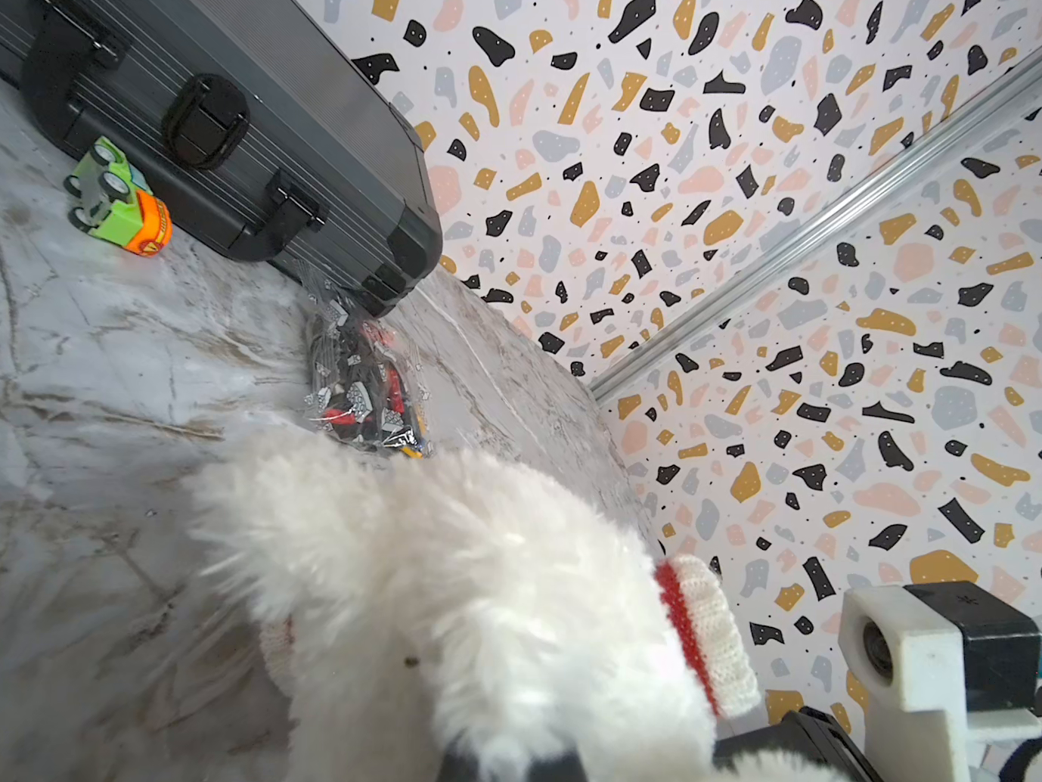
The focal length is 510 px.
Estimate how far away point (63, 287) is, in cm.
23.6
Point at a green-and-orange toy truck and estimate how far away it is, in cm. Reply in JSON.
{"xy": [121, 213], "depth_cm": 25.7}
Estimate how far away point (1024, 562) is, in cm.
62.0
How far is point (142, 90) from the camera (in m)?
0.274
